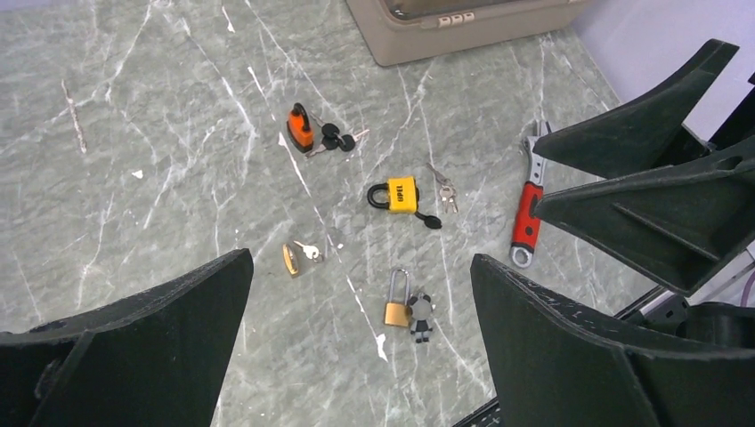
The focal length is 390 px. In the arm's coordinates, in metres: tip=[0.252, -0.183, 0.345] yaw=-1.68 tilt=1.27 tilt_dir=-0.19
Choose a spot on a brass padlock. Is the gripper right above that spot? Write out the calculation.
Brass padlock: pixel (397, 310)
Where the gripper would land: (299, 330)
Error right in the picture ~ 0.116 m
Error up in the picture ~ 0.026 m
Picture right, in the arm's axes = (cos(yaw), sin(yaw)) = (cos(-1.68), sin(-1.68)) = (-0.109, -0.994)
Picture up, in the arm's axes = (-sin(yaw), cos(yaw)) = (0.994, -0.109)
Move = error right * picture right + error up * picture up = 0.116 * (-0.109, -0.994) + 0.026 * (0.994, -0.109) = (0.013, -0.118) m
New position = tip + move = (0.252, -0.183) + (0.013, -0.118) = (0.265, -0.301) m
Length of the move = sqrt(0.013**2 + (-0.118)**2) = 0.119 m
Lined up (within 0.02 m)? 0.119 >= 0.02, so no
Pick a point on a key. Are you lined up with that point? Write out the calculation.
Key: pixel (310, 249)
Where the gripper would land: (299, 330)
Error right in the picture ~ 0.005 m
Error up in the picture ~ 0.098 m
Picture right, in the arm's axes = (cos(yaw), sin(yaw)) = (cos(-1.68), sin(-1.68)) = (-0.109, -0.994)
Picture up, in the arm's axes = (-sin(yaw), cos(yaw)) = (0.994, -0.109)
Move = error right * picture right + error up * picture up = 0.005 * (-0.109, -0.994) + 0.098 * (0.994, -0.109) = (0.097, -0.016) m
New position = tip + move = (0.252, -0.183) + (0.097, -0.016) = (0.349, -0.199) m
Length of the move = sqrt(0.097**2 + (-0.016)**2) = 0.098 m
Lined up (within 0.02 m)? 0.098 >= 0.02, so no
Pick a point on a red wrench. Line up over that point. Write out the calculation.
Red wrench: pixel (520, 248)
Where the gripper would land: (299, 330)
Error right in the picture ~ 0.296 m
Error up in the picture ~ 0.118 m
Picture right, in the arm's axes = (cos(yaw), sin(yaw)) = (cos(-1.68), sin(-1.68)) = (-0.109, -0.994)
Picture up, in the arm's axes = (-sin(yaw), cos(yaw)) = (0.994, -0.109)
Move = error right * picture right + error up * picture up = 0.296 * (-0.109, -0.994) + 0.118 * (0.994, -0.109) = (0.085, -0.307) m
New position = tip + move = (0.252, -0.183) + (0.085, -0.307) = (0.337, -0.490) m
Length of the move = sqrt(0.085**2 + (-0.307)**2) = 0.319 m
Lined up before moving (within 0.02 m)? 0.319 >= 0.02, so no
